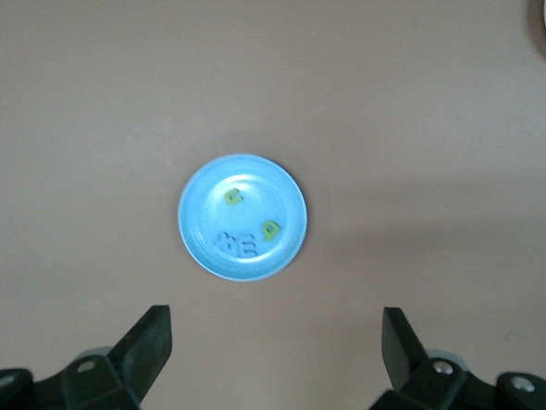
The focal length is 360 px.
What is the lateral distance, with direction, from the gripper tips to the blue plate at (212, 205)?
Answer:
left: 13.0 centimetres
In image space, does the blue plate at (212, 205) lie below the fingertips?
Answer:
no
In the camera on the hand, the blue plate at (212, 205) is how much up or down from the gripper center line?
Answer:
up: 0.3 centimetres
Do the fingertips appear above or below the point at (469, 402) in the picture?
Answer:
above
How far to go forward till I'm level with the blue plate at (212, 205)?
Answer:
41.4 centimetres
